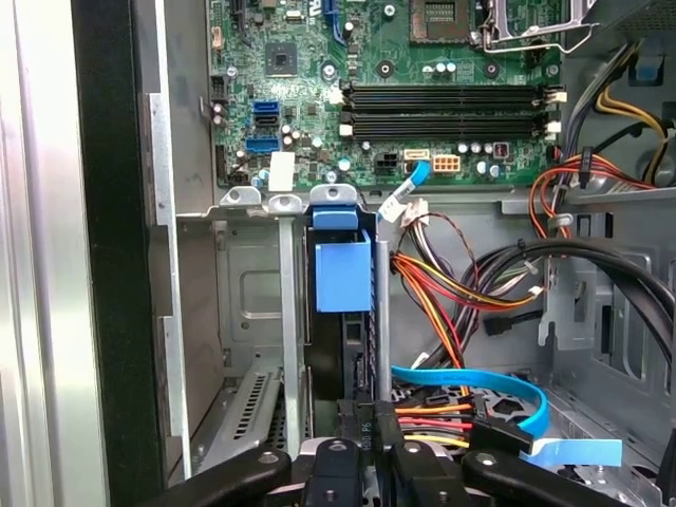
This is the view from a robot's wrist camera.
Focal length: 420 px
Query: how much further back is the disk at column 342, row 316 compared to the spot at pixel column 145, row 87
Use centimetres.
Result: approx. 2.6 centimeters
Query: How much more depth does the spot at pixel column 276, row 137 have than the spot at pixel column 102, row 254 in centimetres?
Result: approx. 14.8 centimeters
Query: Compute the depth of the spot at pixel column 115, row 125 in camera coordinates. Use centimetres.
Result: approx. 13.5 centimeters
Query: How far away does the spot at pixel column 345, row 45 sit from the point where this was shot in centimetres?
Result: approx. 28.6 centimeters
Query: how much deeper in the frame is the spot at pixel column 474, row 93 than the spot at pixel column 239, row 424
Use centimetres.
Result: approx. 6.1 centimeters
Query: How far is the spot at pixel column 276, row 137 located from the disk at column 342, row 316 in centimetres?
Result: approx. 16.7 centimeters
